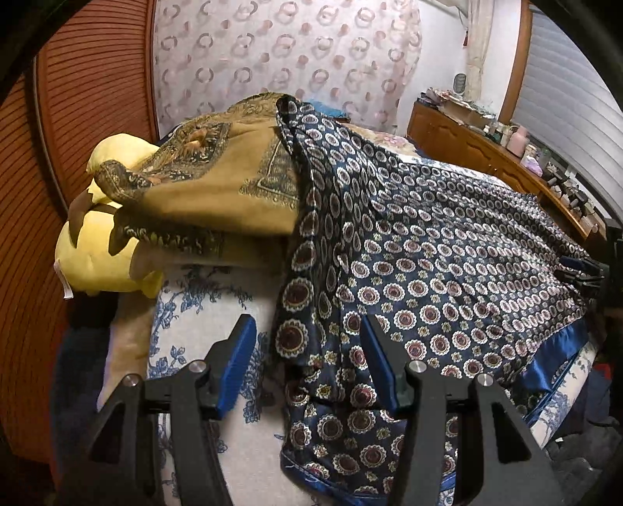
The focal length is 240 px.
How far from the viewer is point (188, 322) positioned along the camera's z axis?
140 mm

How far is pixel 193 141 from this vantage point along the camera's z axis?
0.731ft

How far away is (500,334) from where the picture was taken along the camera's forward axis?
5.65 inches

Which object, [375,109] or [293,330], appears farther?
[375,109]

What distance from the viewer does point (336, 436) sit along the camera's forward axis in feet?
0.337

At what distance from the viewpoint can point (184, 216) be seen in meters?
0.133

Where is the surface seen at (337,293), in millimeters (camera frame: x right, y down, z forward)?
(18, 23, 159)

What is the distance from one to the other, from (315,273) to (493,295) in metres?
0.177

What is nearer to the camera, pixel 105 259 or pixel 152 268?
pixel 152 268

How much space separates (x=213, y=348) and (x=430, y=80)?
8.558 feet

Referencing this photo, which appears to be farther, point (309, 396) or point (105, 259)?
point (105, 259)

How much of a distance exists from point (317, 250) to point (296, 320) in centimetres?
4.1

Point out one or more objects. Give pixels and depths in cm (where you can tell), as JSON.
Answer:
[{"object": "yellow pillow", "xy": [97, 253]}, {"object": "folded mustard blanket", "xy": [218, 183], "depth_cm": 14.5}]

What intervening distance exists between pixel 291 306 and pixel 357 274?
8.0 cm

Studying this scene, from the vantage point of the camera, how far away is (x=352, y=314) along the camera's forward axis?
154 millimetres

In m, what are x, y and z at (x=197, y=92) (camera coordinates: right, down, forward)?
(-0.918, -1.361, 1.442)

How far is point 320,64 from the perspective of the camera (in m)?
1.480

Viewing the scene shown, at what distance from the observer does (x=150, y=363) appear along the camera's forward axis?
11.5cm
